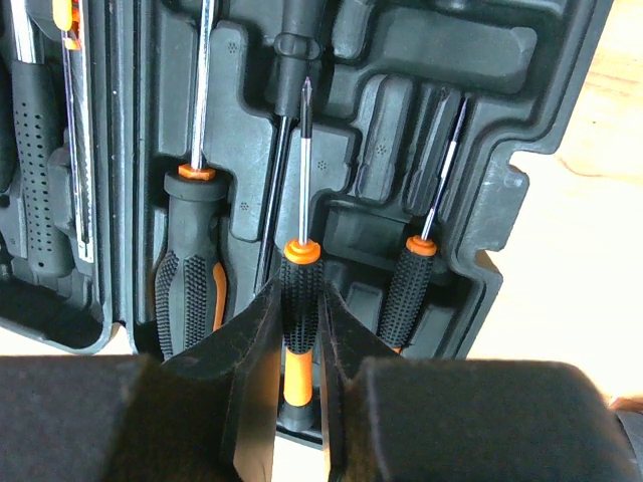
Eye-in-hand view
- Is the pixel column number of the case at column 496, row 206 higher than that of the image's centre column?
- Yes.
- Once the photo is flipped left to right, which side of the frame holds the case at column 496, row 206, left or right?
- Left.
